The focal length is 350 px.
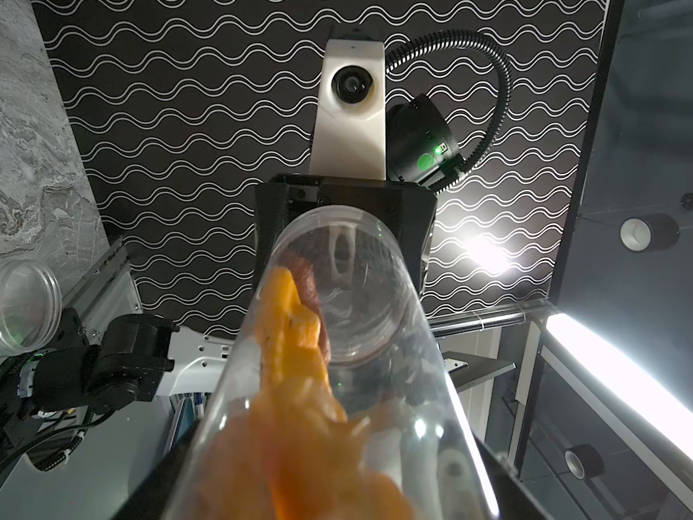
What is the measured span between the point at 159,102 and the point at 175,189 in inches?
5.45

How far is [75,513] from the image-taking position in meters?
0.45

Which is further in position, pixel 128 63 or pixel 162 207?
pixel 162 207

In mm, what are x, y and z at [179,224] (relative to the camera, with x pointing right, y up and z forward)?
(-313, 63, 636)

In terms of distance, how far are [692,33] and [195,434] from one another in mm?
2731

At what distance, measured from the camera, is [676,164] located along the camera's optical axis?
2.02m

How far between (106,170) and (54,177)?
121 mm

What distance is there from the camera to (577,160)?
72.9 cm

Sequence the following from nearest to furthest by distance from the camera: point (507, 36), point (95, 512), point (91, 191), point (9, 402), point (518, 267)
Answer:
point (9, 402), point (95, 512), point (91, 191), point (507, 36), point (518, 267)

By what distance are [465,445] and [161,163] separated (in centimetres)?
65.0

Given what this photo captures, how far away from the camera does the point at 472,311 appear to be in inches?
33.18

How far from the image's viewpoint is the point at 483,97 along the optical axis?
0.64 meters

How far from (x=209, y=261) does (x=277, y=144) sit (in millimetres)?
251

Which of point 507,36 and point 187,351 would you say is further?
point 507,36

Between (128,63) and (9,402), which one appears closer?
(9,402)

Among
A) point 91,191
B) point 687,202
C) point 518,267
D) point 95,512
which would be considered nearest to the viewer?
point 95,512

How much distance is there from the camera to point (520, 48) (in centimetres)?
62.4

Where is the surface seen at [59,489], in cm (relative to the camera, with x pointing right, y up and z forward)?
(-35.1, -26.1, 42.3)

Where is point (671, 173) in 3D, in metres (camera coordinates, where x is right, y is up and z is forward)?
(1.836, 0.462, 2.046)

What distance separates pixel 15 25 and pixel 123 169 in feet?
0.72

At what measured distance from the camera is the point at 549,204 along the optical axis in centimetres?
75.9

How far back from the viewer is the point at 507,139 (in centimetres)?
68.4

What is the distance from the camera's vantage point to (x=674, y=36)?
1877 mm
